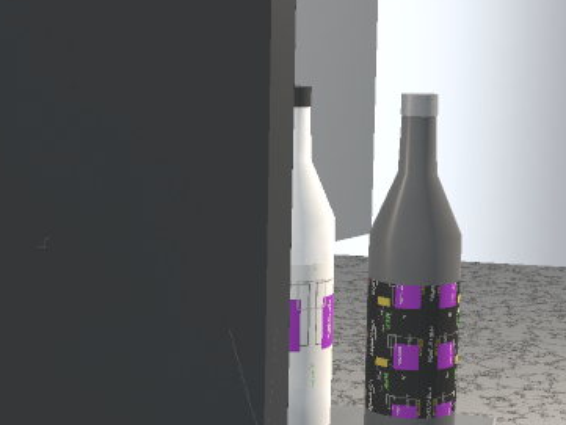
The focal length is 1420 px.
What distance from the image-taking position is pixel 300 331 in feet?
4.044

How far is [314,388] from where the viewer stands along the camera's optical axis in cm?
124.6

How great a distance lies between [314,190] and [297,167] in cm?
2.5

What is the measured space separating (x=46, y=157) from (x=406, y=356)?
93.7cm

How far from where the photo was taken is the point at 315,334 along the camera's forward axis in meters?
1.240

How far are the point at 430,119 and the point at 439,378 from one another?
0.210 meters

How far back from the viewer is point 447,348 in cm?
116.2

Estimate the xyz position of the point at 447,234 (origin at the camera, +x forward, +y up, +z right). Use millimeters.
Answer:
(1148, -18, 132)

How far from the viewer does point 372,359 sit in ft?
3.847

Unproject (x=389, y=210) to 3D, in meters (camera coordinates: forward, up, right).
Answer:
(1.155, 0.001, 0.086)

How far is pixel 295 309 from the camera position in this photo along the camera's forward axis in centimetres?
122.9

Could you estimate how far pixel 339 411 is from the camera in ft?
4.319

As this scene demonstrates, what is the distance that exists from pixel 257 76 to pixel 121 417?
0.203 feet

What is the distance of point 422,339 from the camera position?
1.150 metres

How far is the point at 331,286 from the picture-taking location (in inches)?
49.30

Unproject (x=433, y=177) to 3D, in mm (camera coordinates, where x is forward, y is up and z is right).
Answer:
(1157, 28, 122)
